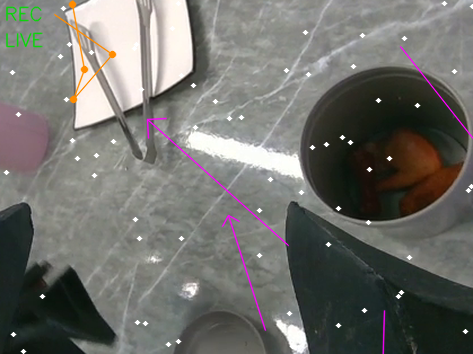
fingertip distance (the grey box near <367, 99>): 251 millimeters
